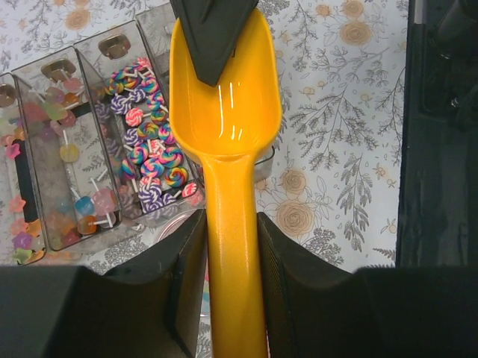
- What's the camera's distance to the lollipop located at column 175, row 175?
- 34.2 cm.
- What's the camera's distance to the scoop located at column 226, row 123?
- 17.1 cm.
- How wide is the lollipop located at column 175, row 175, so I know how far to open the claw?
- 2.7 cm.
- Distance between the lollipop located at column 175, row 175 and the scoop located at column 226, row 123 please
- 18.5 cm.
